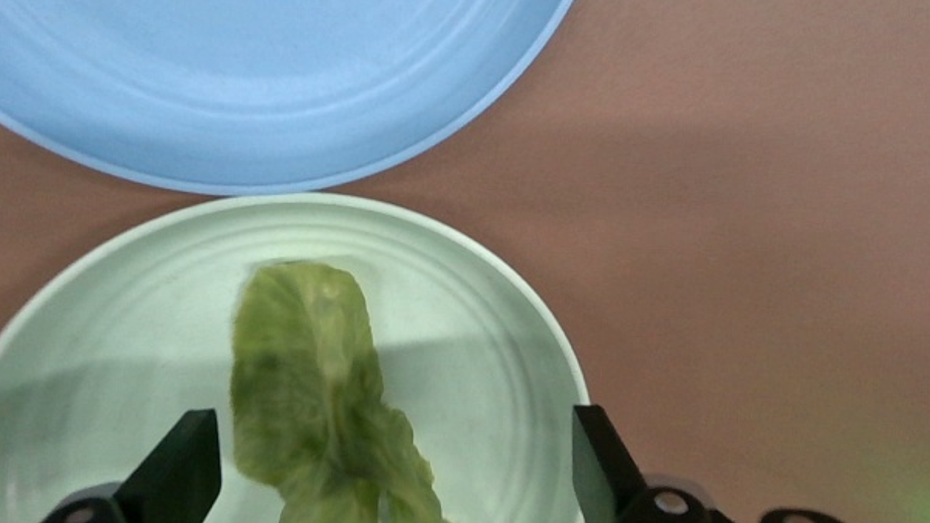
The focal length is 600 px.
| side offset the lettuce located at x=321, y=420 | Left by 0.025 meters. |
